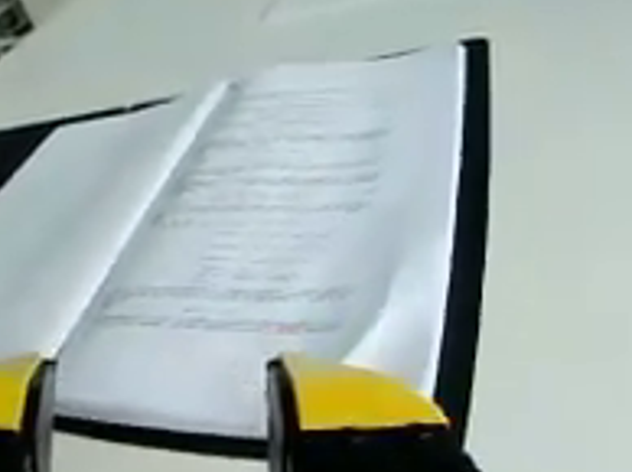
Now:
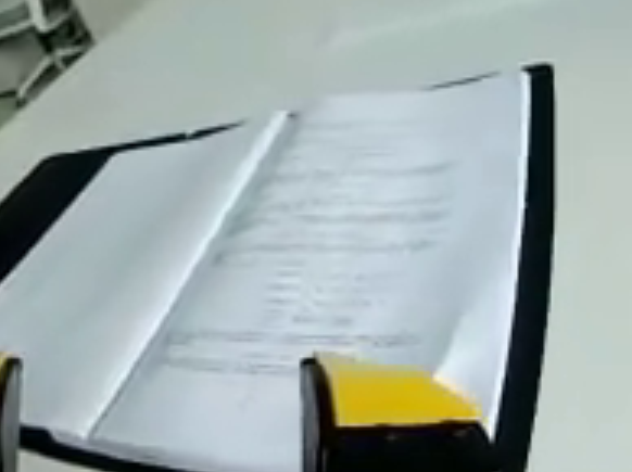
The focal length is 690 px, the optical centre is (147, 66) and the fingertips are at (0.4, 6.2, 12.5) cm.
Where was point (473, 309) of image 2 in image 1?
[409, 263]
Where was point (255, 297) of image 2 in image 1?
[193, 256]
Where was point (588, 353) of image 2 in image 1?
[523, 307]
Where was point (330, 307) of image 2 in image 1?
[269, 265]
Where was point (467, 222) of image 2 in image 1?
[402, 184]
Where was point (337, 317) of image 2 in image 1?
[275, 274]
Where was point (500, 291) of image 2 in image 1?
[436, 246]
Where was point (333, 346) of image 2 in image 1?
[270, 304]
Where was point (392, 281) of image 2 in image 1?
[329, 239]
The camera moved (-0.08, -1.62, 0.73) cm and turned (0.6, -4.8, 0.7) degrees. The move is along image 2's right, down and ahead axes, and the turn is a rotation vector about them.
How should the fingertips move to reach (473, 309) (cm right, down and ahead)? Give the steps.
Same point in image 1: (409, 263)
Lens distortion: too large to triangulate
Depth ≈ 25.5 cm
Right of the camera ≈ 13.8 cm
Down from the camera ≈ 10.3 cm
From the fingertips = (right, down, depth) - fingertips = (13.8, 10.3, 25.5) - (0.4, 6.2, 12.5) = (13.4, 4.1, 13.0) cm
Between the fingers? no
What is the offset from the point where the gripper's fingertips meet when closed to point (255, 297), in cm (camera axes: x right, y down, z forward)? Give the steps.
Same point in image 1: (193, 256)
Lens distortion: too large to triangulate
Depth ≈ 33.4 cm
Right of the camera ≈ 5.5 cm
Down from the camera ≈ 11.8 cm
From the fingertips = (right, down, depth) - fingertips = (5.5, 11.8, 33.4) - (0.4, 6.2, 12.5) = (5.1, 5.6, 20.9) cm
Between the fingers? no
